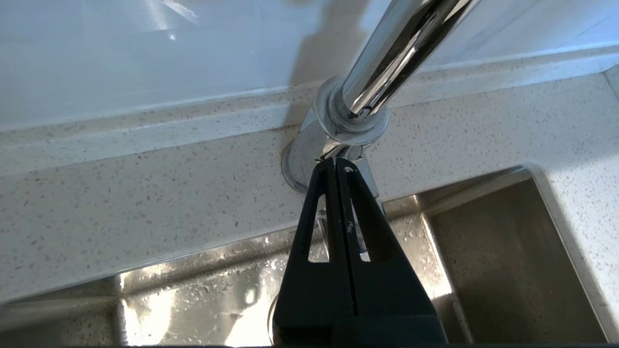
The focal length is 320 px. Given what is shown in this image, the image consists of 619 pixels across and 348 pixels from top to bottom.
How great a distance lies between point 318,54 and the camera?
24.1 cm

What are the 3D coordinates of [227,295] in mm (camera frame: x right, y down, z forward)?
(-128, 179, 474)

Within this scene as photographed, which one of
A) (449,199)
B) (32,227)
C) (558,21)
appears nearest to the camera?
(32,227)

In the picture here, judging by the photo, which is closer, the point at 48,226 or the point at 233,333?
the point at 48,226

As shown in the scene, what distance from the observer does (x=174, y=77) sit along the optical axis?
21.7cm

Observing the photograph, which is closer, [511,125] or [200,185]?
[200,185]

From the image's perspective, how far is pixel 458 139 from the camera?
371mm

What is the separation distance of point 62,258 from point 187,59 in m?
0.191

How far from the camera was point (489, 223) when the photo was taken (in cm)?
39.7

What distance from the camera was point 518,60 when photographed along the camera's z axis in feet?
1.221

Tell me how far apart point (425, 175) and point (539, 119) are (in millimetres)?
192

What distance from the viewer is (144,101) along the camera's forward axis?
9.01 inches

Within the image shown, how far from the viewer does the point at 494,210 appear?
38.5 cm

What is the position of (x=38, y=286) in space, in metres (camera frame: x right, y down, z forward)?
(-0.211, 0.084, 0.238)

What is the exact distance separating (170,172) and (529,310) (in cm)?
43.3

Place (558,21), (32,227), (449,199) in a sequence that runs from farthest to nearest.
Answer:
(449,199) > (558,21) > (32,227)

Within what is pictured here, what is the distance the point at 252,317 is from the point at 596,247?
447 millimetres

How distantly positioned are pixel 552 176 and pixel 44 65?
48.6 centimetres

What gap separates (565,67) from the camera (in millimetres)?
397

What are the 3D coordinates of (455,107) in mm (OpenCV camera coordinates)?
(178, -87, 385)

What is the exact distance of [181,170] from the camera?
0.288 m

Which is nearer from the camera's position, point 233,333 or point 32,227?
point 32,227

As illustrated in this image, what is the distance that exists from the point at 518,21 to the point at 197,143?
0.329 metres
